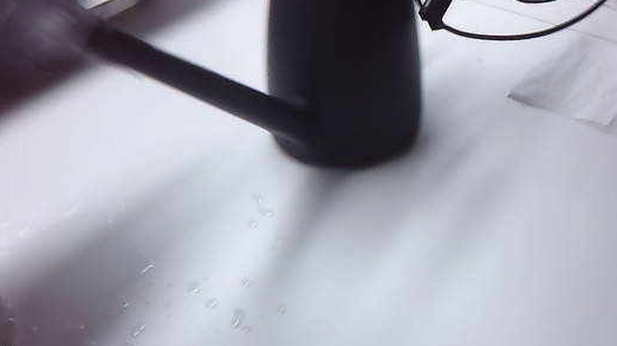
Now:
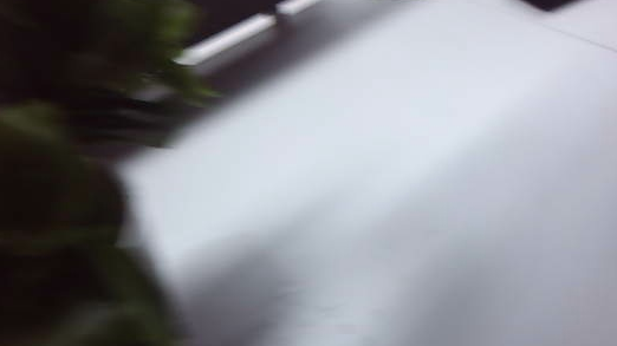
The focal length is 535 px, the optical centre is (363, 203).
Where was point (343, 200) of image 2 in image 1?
[214, 166]
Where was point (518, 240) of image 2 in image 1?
[403, 192]
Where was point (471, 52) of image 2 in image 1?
hidden
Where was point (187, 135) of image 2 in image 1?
[28, 110]
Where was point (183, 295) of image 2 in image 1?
[24, 287]
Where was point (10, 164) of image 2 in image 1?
out of view
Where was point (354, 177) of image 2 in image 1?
[226, 142]
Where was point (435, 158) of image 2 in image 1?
hidden
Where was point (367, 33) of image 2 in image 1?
out of view
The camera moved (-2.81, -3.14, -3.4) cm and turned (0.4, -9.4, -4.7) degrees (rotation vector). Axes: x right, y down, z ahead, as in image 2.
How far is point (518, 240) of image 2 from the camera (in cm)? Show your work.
Match in image 1: (403, 192)
Lens distortion: small
Corrected for the turn = (403, 192) rotated by (-0.4, 9.4, 4.7) degrees = (494, 203)
Parallax in y = 203 - 240 = -37 px
Pixels from centre = 203 - 203 = 0 px
Depth = (focal length * move down - pixels from centre * move ahead) / parallax = (535 * (-3.14) - 0 * (-3.4)) / (-37) = (-1679.9 - 0) / (-37) = -1679.9 / (-37) = 45.4 cm
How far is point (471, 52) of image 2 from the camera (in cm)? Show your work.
Match in image 1: hidden, so can't triangulate
Depth by eye ≈ 65.3 cm
